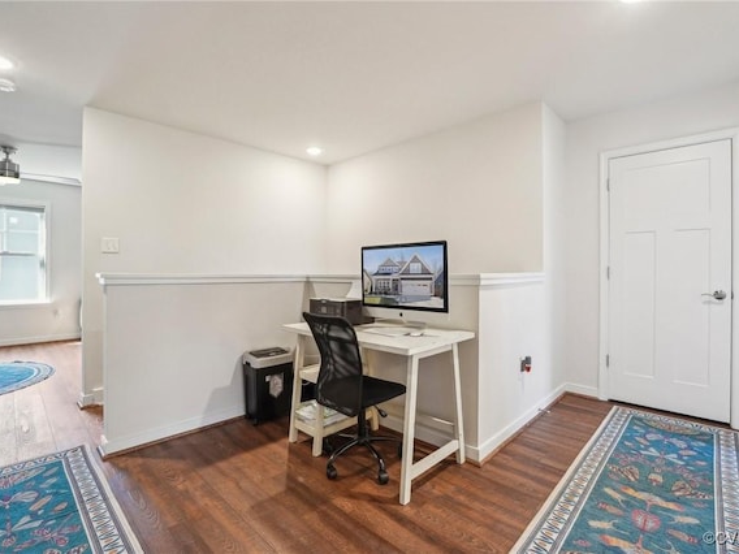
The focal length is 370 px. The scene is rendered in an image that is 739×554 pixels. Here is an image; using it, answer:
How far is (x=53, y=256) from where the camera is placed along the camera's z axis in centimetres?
578

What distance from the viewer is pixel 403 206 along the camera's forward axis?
379 cm

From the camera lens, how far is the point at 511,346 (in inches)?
101

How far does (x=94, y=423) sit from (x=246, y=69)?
2784 mm

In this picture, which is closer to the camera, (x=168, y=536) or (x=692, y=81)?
(x=168, y=536)

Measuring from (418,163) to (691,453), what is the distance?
2979 mm

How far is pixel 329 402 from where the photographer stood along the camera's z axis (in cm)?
209

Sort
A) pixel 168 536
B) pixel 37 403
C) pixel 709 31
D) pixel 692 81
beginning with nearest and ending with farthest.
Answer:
pixel 168 536 → pixel 709 31 → pixel 692 81 → pixel 37 403

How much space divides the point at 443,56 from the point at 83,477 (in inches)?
125

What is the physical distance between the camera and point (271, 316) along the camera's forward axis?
3.14m

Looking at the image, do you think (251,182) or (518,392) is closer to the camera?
(518,392)

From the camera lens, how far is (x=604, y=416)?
286cm

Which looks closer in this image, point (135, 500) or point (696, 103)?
point (135, 500)

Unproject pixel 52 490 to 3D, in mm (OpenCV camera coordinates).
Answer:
(-1626, 1098, 1920)

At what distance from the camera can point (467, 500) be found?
186cm

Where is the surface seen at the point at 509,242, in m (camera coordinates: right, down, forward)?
(1.13, -0.28, 3.03)

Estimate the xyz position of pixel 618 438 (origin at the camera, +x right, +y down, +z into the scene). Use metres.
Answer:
(1.65, 1.07, 2.50)

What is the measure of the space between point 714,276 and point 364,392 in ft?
8.75

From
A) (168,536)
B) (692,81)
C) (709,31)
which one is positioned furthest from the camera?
(692,81)

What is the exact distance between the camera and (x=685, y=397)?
2.83 metres

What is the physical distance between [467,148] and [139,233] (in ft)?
9.53

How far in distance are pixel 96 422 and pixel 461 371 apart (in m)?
2.73

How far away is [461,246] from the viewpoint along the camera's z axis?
333 centimetres
